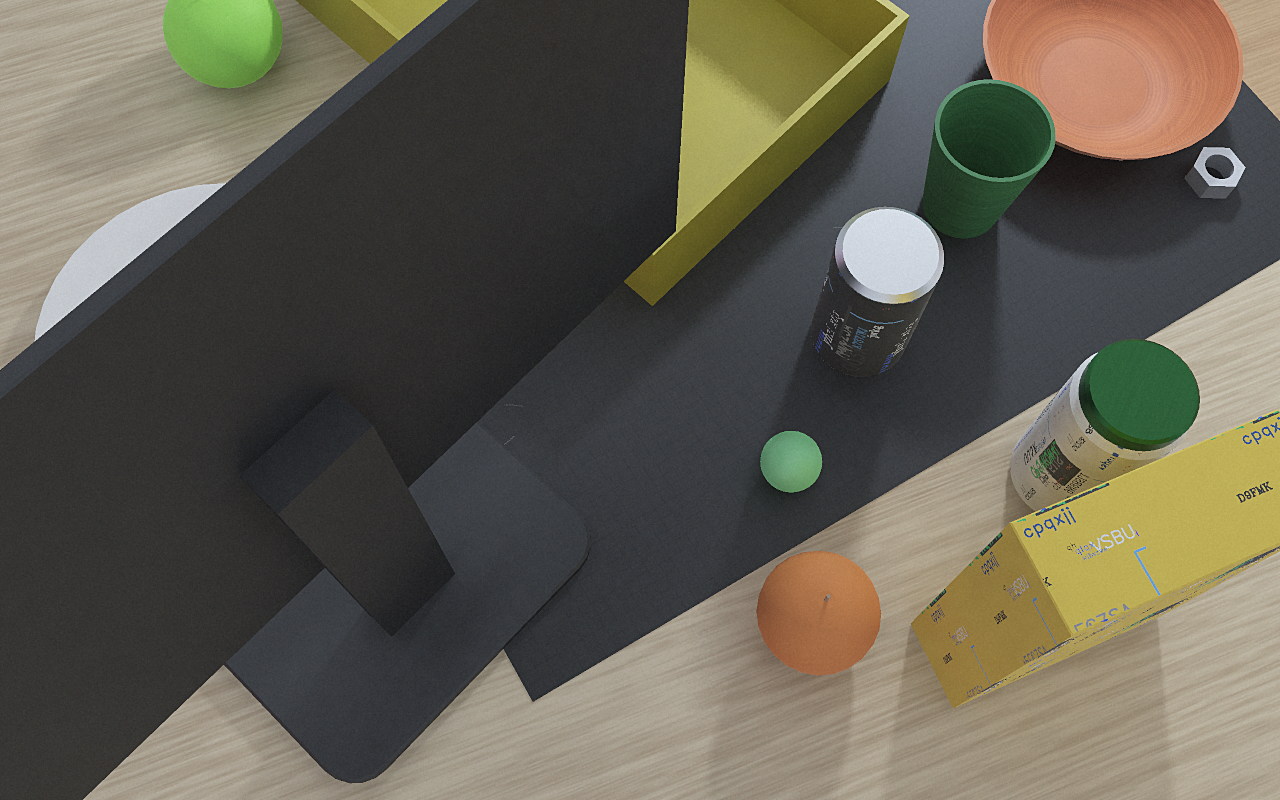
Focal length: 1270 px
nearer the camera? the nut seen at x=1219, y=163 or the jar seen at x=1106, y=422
The jar.
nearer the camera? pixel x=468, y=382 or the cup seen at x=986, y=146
Pixel x=468, y=382.
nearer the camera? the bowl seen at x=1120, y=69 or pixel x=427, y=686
Pixel x=427, y=686.
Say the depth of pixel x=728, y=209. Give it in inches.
34.3 in.
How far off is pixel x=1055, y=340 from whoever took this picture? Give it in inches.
34.6 in.
